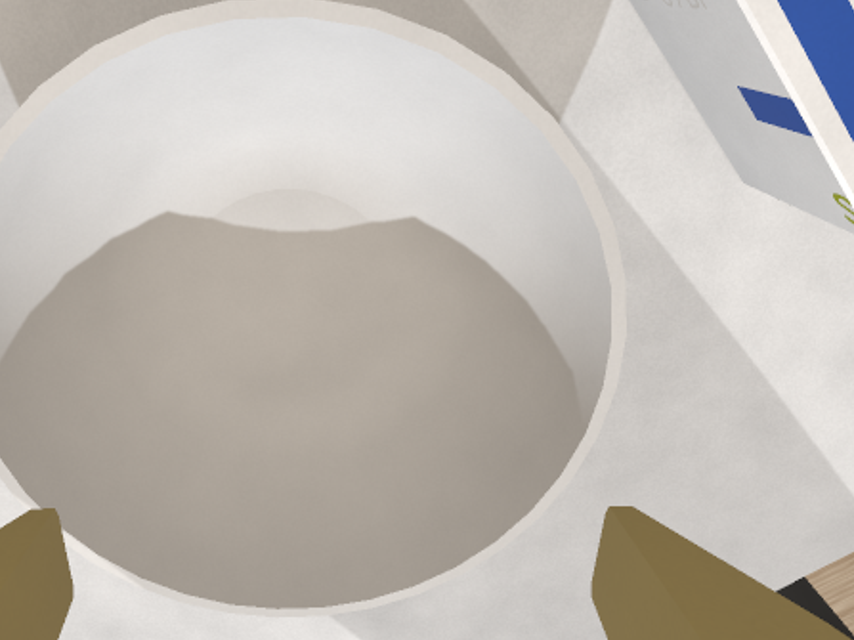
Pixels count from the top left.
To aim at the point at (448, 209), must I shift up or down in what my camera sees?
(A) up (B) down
(A) up
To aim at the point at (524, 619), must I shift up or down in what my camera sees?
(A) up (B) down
(B) down
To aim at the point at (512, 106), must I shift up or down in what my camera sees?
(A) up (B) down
(A) up
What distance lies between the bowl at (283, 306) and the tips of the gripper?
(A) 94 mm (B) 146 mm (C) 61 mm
(A) 94 mm
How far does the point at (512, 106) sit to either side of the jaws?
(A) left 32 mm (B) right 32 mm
(B) right 32 mm
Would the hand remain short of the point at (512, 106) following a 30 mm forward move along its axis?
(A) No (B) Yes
(B) Yes
